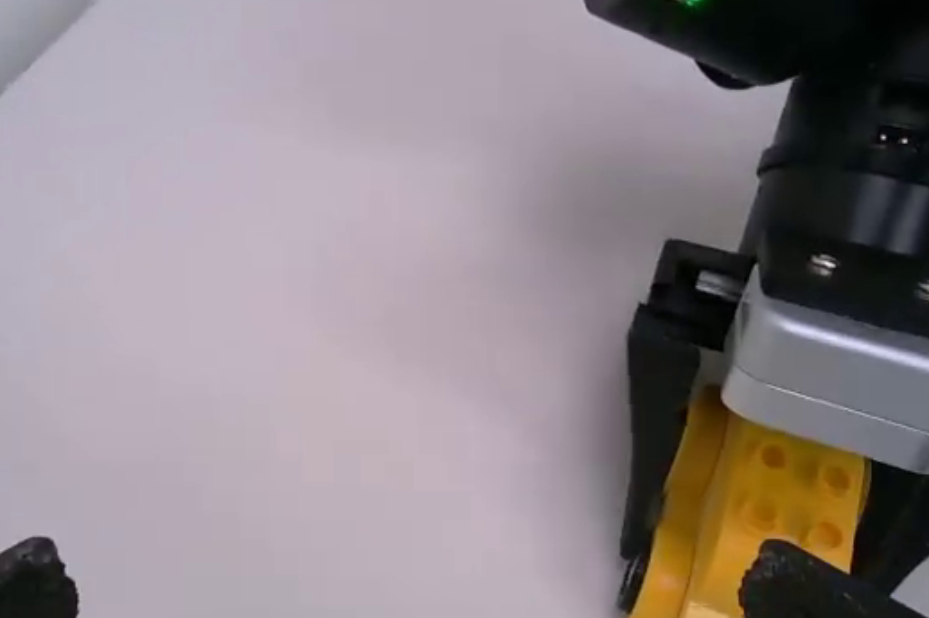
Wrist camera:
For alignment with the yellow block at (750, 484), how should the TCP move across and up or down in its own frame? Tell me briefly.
Shift 3.8 inches to the right and 2.1 inches down.

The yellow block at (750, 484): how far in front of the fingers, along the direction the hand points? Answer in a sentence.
Along the gripper's pointing direction, the yellow block at (750, 484) lies ahead of the fingertips by 3.3 inches.

